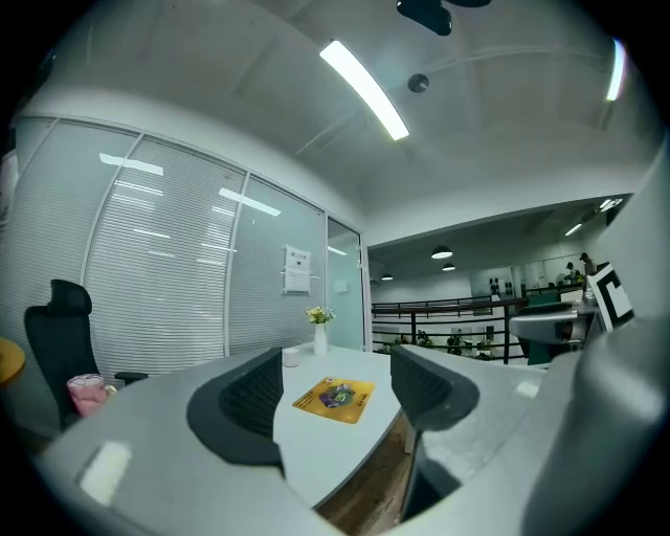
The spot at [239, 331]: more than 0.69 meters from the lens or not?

Yes.

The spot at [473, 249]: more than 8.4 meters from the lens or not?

No.

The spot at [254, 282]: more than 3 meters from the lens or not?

No.

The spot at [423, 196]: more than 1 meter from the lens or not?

Yes.

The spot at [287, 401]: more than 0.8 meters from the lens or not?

No.

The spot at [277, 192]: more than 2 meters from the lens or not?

No.

